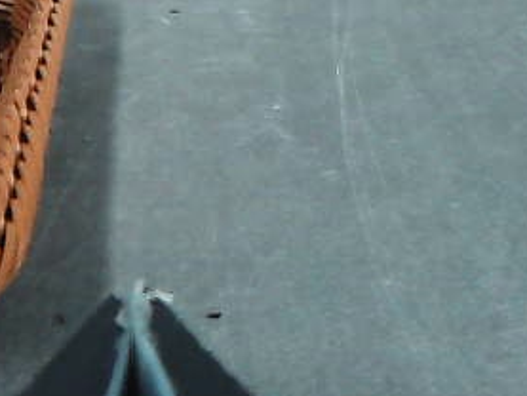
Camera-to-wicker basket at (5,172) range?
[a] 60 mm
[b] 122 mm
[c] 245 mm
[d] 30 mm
[c]
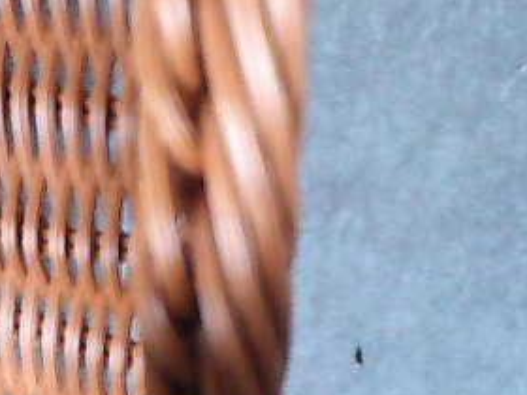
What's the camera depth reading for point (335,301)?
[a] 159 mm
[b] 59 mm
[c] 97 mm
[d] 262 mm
[d]
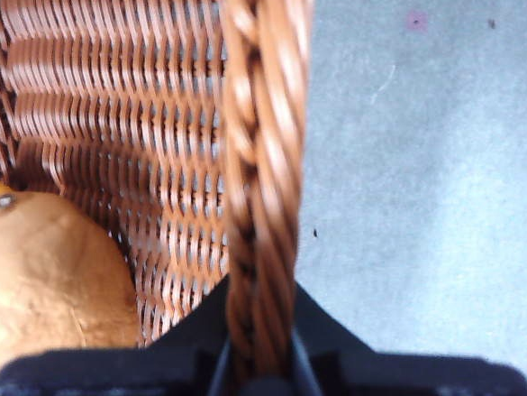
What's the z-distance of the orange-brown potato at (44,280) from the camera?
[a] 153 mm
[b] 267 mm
[a]
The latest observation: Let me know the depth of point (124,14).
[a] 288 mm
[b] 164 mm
[b]
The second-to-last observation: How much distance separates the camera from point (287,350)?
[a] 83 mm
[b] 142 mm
[a]
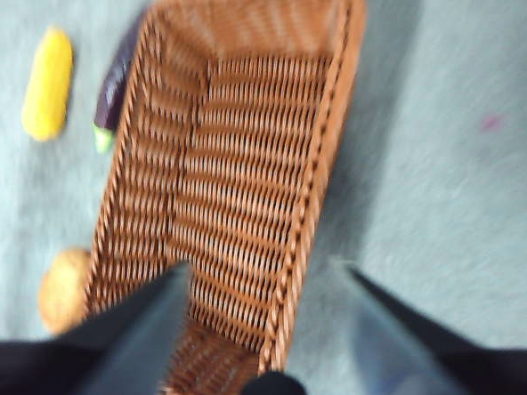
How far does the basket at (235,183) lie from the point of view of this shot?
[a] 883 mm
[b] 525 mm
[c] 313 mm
[c]
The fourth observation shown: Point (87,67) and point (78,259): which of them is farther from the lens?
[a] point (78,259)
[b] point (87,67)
[b]
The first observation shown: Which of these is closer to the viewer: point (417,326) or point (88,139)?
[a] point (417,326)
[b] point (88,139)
[a]
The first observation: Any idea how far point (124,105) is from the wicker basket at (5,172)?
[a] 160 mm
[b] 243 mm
[a]
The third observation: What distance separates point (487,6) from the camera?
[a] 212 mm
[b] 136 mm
[a]
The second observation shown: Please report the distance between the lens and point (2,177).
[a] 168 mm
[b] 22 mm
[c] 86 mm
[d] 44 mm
[a]
